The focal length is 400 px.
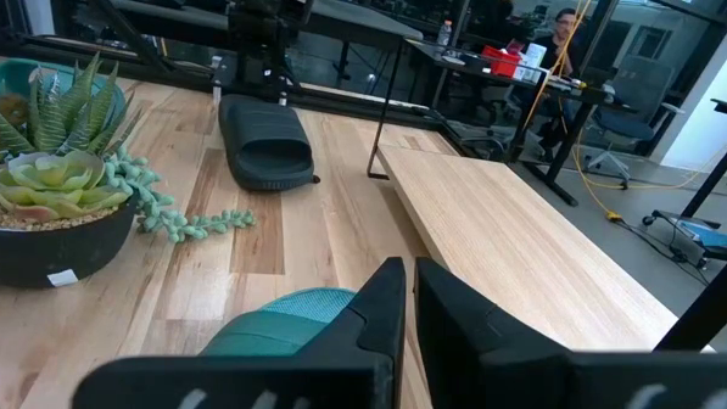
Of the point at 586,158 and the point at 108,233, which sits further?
the point at 586,158

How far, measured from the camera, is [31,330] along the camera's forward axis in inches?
9.40

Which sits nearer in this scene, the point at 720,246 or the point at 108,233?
the point at 108,233

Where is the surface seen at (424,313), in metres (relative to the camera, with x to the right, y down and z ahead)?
(0.014, 0.025, 0.091)

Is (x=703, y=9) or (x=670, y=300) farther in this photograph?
(x=703, y=9)

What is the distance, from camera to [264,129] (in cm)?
45.4

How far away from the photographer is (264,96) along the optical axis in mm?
687

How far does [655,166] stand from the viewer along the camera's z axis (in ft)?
13.793

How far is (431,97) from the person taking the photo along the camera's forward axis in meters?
3.535

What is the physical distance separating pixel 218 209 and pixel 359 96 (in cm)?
55.9

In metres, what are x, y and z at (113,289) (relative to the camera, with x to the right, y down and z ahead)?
(-0.174, 0.059, 0.278)

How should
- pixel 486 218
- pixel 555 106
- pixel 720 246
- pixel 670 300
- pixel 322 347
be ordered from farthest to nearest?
pixel 555 106, pixel 720 246, pixel 670 300, pixel 486 218, pixel 322 347

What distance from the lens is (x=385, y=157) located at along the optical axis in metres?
0.480

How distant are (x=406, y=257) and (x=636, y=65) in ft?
11.737

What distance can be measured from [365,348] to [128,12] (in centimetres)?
104.1

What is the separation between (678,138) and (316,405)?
201.33 inches

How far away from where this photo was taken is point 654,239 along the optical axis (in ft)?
8.860

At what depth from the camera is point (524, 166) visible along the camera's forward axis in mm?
3594

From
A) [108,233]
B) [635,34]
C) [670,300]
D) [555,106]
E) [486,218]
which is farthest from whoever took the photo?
[635,34]

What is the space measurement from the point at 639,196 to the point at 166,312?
159.21 inches

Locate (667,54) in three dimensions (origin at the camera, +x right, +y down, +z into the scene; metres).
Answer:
(2.822, -1.395, 3.533)

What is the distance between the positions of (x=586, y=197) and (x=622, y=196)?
495 millimetres

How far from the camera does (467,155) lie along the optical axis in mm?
685
